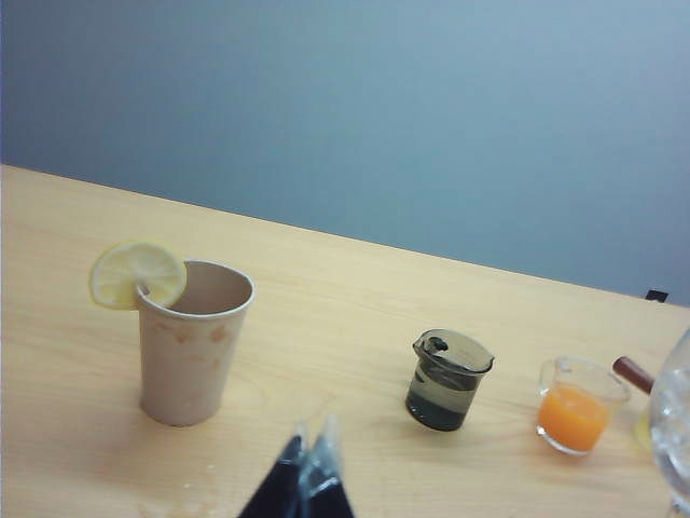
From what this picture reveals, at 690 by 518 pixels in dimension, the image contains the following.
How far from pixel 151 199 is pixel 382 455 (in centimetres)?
51.2

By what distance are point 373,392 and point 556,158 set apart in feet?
5.158

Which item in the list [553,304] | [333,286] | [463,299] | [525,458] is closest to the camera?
[525,458]

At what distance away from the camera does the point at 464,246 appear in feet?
6.149

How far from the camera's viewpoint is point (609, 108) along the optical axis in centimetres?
166.2

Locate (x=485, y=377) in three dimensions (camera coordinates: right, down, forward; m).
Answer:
(0.128, 0.114, 0.479)

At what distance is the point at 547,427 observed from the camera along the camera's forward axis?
0.408 metres

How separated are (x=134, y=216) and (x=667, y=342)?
72.3 cm

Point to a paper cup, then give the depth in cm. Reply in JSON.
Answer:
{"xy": [192, 341], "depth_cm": 29.7}

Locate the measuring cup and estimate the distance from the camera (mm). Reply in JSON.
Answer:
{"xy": [447, 378], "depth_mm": 370}

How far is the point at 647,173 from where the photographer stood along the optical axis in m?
1.782

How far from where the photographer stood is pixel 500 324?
0.595m

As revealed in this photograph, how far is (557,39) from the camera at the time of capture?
1.553m

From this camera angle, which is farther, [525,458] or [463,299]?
[463,299]

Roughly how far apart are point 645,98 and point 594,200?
374 millimetres

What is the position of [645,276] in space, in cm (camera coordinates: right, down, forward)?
(118.3, 6.7, 200.1)

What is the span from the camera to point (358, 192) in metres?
1.771

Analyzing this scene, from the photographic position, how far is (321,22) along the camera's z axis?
1.515 meters
